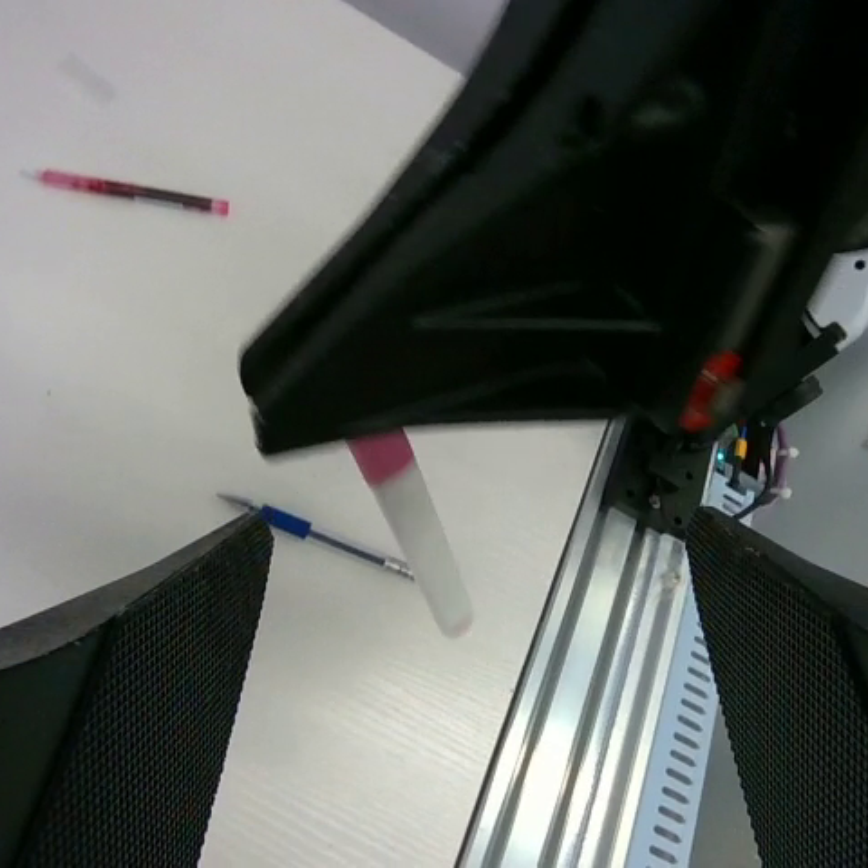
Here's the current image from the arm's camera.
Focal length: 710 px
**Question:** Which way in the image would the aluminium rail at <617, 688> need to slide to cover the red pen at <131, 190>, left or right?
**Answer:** left

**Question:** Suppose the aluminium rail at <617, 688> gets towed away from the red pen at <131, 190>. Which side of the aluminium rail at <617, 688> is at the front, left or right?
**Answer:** right

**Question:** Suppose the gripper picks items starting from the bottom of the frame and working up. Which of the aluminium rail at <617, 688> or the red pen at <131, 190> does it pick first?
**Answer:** the aluminium rail

